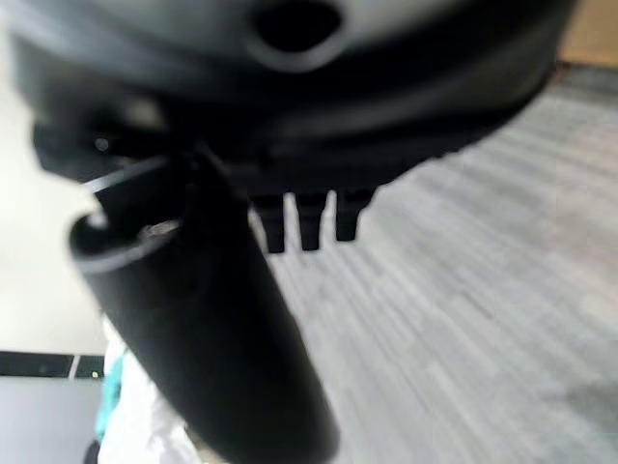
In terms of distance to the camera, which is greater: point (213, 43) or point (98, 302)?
Point (98, 302)

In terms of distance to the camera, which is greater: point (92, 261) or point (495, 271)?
Point (495, 271)

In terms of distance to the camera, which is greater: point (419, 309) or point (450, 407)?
Point (419, 309)

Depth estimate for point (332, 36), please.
49 millimetres

